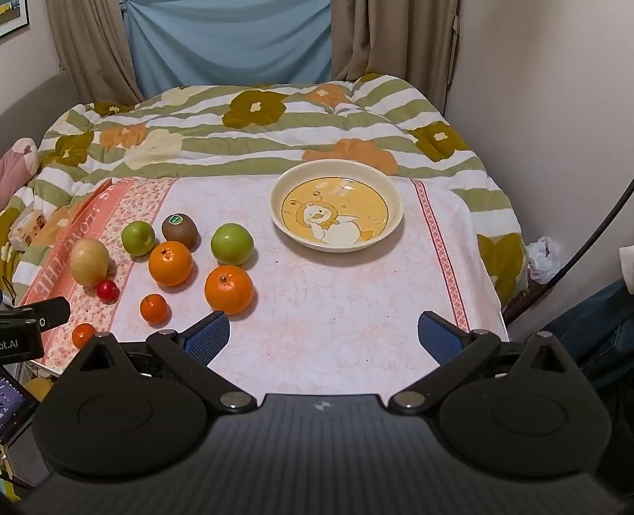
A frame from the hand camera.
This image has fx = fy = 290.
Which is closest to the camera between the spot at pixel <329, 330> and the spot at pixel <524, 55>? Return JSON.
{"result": "spot at pixel <329, 330>"}
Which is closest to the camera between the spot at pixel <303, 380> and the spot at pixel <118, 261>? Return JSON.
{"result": "spot at pixel <303, 380>"}
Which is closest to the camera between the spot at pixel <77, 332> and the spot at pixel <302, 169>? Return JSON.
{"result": "spot at pixel <77, 332>"}
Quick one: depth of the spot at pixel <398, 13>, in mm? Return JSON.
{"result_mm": 1007}
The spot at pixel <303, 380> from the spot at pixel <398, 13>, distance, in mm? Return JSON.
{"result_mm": 1437}
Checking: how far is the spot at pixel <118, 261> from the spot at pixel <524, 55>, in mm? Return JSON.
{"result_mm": 1308}
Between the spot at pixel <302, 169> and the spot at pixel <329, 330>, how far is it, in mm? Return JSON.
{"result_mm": 274}
